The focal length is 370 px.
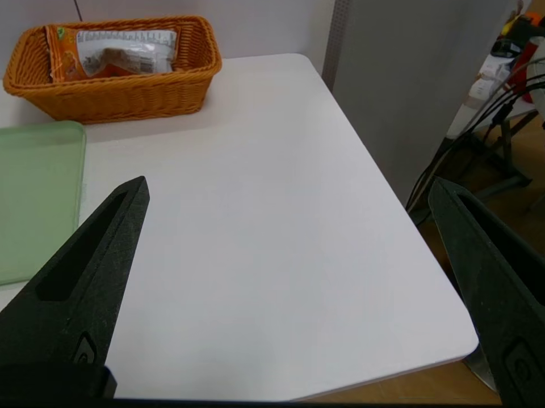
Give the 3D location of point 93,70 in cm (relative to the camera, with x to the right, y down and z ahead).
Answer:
(-28.1, -21.0, 56.5)

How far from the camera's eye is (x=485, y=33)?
74.8 centimetres

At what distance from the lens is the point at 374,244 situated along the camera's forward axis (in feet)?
1.439

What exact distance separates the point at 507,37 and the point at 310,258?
1364 mm

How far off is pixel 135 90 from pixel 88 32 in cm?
14.6

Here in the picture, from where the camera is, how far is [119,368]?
1.075ft

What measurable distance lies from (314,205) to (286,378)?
21.3 centimetres

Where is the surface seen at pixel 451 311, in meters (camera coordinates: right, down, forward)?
(0.185, 0.112, 0.388)

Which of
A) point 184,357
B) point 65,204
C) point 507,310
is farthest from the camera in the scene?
point 65,204

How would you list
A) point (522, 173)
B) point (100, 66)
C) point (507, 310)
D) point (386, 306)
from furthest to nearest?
point (522, 173), point (100, 66), point (386, 306), point (507, 310)

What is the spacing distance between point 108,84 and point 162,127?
102 mm

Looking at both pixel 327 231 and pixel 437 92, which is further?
pixel 437 92

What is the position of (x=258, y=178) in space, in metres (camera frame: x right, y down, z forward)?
(-0.019, -0.035, 0.498)

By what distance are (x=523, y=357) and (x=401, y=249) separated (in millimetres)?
374

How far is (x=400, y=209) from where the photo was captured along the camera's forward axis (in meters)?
0.477

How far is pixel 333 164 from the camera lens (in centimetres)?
52.6

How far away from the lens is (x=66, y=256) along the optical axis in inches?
3.19

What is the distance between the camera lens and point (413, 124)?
3.206 feet

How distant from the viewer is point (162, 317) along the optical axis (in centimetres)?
36.2

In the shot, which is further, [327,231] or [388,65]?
[388,65]

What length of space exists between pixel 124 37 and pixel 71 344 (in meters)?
0.593

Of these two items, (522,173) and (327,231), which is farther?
(522,173)

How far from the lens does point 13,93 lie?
17.76 inches
